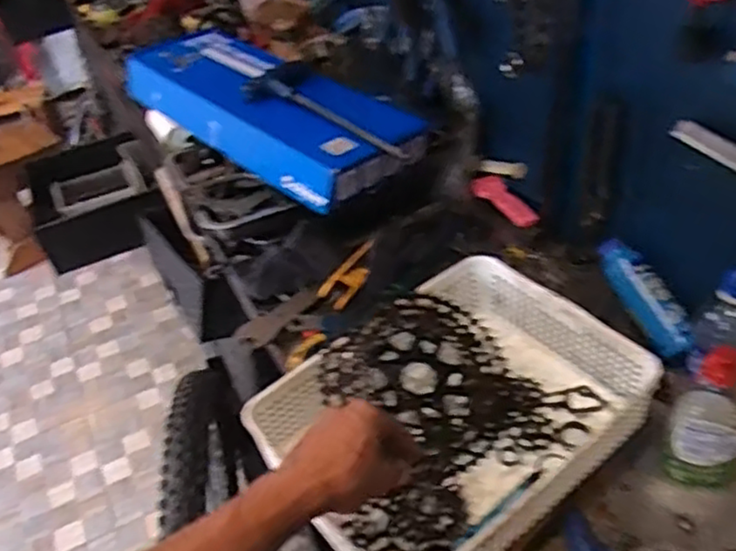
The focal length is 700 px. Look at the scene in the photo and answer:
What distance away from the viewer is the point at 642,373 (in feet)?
2.14

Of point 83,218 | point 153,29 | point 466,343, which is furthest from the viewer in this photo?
point 153,29

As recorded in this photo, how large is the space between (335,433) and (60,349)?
1.83 metres

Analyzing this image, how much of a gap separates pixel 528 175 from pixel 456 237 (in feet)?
0.44

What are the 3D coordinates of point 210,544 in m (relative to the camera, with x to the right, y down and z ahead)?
(-0.094, 0.160, 0.415)

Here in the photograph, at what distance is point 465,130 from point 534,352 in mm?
388

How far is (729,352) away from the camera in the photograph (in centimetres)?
59.4

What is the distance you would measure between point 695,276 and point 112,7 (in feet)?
5.08

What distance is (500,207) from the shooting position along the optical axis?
1.00 m

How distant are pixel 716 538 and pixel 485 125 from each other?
0.62m

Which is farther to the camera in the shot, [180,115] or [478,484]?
[180,115]

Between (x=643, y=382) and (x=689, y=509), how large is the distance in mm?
134

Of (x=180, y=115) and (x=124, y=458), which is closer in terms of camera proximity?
(x=180, y=115)

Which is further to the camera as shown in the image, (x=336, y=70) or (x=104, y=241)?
(x=104, y=241)

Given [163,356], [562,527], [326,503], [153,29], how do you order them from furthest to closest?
1. [163,356]
2. [153,29]
3. [562,527]
4. [326,503]

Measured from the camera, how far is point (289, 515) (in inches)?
17.99

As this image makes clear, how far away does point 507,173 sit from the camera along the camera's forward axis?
1008mm

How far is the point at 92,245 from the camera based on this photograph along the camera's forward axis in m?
1.40

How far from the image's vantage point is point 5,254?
2.34 m

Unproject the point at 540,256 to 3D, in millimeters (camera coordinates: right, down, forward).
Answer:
(230, -25, 932)

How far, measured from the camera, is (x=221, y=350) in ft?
5.21

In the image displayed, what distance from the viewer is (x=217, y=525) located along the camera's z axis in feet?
1.42

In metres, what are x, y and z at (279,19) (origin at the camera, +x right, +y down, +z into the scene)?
(-0.176, -0.510, 1.392)
